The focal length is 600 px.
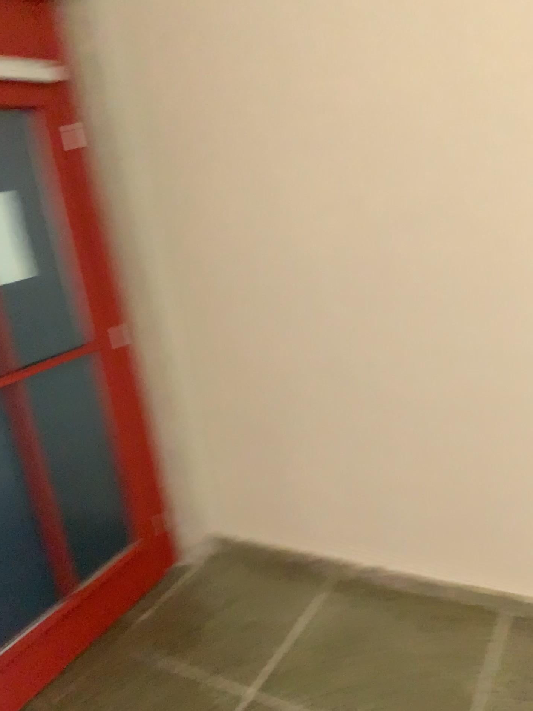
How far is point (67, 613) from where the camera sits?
2267 millimetres

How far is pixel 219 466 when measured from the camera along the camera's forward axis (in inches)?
107

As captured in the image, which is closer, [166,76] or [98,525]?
[166,76]

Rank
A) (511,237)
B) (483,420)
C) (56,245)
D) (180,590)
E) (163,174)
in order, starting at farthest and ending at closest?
1. (180,590)
2. (163,174)
3. (56,245)
4. (483,420)
5. (511,237)

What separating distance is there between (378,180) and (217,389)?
3.68ft

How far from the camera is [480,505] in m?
2.14

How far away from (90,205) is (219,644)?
174cm

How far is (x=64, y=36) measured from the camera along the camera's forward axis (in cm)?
226

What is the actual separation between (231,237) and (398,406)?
900 millimetres

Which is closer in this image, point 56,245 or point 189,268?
point 56,245

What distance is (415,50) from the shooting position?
1.79m

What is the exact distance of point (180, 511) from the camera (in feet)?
9.26

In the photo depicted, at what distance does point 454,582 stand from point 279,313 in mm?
1208

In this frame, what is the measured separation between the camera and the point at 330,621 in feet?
7.46

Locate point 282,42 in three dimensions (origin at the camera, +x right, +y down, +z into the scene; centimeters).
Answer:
(5, -104, 199)

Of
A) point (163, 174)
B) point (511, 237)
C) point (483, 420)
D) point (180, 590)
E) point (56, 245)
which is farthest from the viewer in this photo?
point (180, 590)

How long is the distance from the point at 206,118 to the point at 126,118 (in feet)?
1.19

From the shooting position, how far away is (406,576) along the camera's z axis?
2.37 m

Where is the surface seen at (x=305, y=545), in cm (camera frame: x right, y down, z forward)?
(17, 81, 260)

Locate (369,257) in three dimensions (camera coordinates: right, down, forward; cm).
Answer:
(35, -34, 206)

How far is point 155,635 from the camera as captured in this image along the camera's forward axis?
2346 mm

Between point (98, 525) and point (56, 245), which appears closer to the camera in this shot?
point (56, 245)

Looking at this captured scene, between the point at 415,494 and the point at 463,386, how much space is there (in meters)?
0.48
